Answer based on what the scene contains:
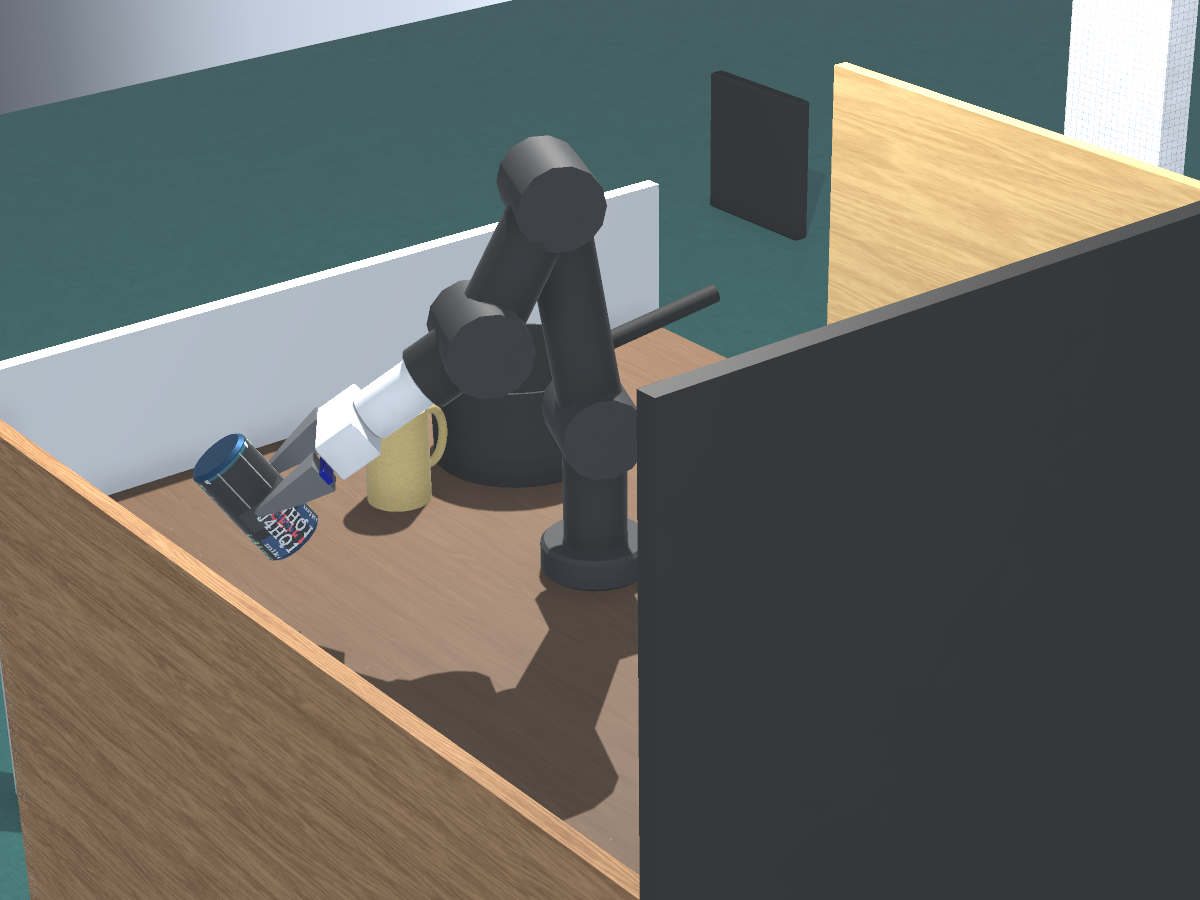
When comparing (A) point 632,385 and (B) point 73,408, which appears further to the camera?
(A) point 632,385

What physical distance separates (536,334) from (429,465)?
0.253 meters

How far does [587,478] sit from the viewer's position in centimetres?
269.6

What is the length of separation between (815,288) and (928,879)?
381.9 centimetres

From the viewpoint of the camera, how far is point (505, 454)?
292.8 cm

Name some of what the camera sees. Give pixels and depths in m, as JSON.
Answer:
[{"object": "mug", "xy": [406, 465], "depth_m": 2.874}]

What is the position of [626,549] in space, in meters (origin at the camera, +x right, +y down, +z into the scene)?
(0.027, 0.102, 2.735)

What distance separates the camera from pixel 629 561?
2721mm

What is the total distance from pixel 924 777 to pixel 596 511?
2.148 feet

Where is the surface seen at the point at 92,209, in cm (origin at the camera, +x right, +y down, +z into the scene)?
(-123.3, -58.4, 645.6)

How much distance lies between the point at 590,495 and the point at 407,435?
260 mm

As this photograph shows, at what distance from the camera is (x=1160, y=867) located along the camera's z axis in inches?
94.98

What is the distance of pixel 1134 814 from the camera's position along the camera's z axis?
7.731 ft

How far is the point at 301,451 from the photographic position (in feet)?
8.735

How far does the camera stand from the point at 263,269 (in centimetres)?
608.5

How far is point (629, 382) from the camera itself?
126.00 inches

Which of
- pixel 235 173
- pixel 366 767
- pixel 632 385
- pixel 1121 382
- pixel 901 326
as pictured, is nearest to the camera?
pixel 901 326

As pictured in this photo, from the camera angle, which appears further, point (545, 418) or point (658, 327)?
point (658, 327)
